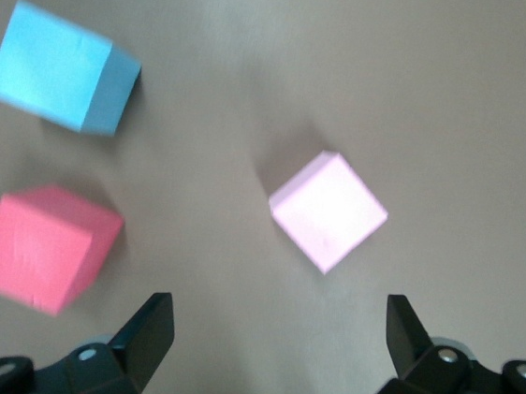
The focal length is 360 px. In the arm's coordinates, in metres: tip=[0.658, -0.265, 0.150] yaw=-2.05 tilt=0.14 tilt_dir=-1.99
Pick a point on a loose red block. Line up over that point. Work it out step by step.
Loose red block: at (53, 246)
Spot straight below the gripper: (265, 235)
Offset right in the picture ≈ -0.143 m
Offset up in the picture ≈ 0.013 m, after correcting for the viewing angle (in raw pixels, the point is below the landing spot)
Picture right, in the arm's axes = (cos(yaw), sin(yaw)) = (cos(-2.05), sin(-2.05)) = (-0.461, -0.887)
Picture up, in the arm's axes = (-sin(yaw), cos(yaw)) = (0.887, -0.461)
Move = offset right × picture right + offset up × picture up = -0.143 × (-0.461, -0.887) + 0.013 × (0.887, -0.461) = (0.077, 0.121) m
New position = tip + move = (0.658, -0.265) + (0.077, 0.121) = (0.735, -0.144) m
Distance to move = √(0.077² + 0.121²) = 0.143 m
Lined up already (within 0.02 m)? 0.143 ≥ 0.02, so no
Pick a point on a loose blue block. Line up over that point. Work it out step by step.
Loose blue block: at (65, 80)
Spot straight below the gripper: (265, 235)
Offset right in the picture ≈ -0.128 m
Offset up in the picture ≈ 0.121 m
Picture right, in the arm's axes = (cos(yaw), sin(yaw)) = (cos(-2.05), sin(-2.05)) = (-0.461, -0.887)
Picture up, in the arm's axes = (-sin(yaw), cos(yaw)) = (0.887, -0.461)
Move = offset right × picture right + offset up × picture up = -0.128 × (-0.461, -0.887) + 0.121 × (0.887, -0.461) = (0.166, 0.058) m
New position = tip + move = (0.658, -0.265) + (0.166, 0.058) = (0.824, -0.207) m
Distance to move = √(0.166² + 0.058²) = 0.176 m
Lined up already (within 0.02 m)? 0.176 ≥ 0.02, so no
